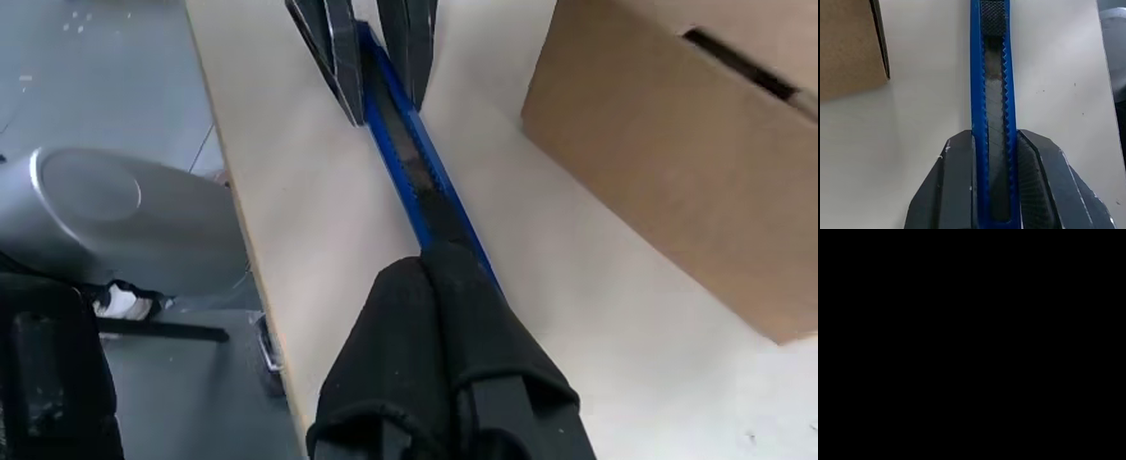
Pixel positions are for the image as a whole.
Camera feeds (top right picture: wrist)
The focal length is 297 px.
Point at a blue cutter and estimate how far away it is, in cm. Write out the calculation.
Pixel: (991, 83)
Endpoints: (971, 104), (1014, 101)
Apparent span = √((1014 - 971)² + (104 - 101)²) = 43 px
Physical span ≈ 1.5 cm
Depth = focal length × physical span / apparent span = 297 × 1.5 / 43 = 10.4 cm
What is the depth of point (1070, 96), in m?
0.118
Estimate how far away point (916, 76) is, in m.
0.107
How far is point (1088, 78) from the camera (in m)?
0.123
